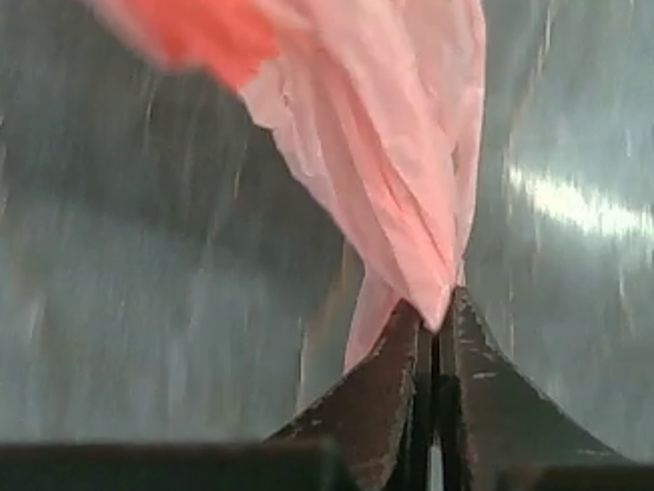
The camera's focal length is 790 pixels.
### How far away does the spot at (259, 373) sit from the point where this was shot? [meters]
Maybe 0.189 m.

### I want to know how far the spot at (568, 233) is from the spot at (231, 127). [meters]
approx 0.076 m

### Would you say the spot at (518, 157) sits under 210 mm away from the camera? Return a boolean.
true

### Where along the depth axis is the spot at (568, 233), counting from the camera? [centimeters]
Its depth is about 16.9 cm.

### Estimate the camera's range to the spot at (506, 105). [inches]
The spot at (506, 105) sits about 6.3 in away.

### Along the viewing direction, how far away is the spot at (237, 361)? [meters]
Looks like 0.188 m.

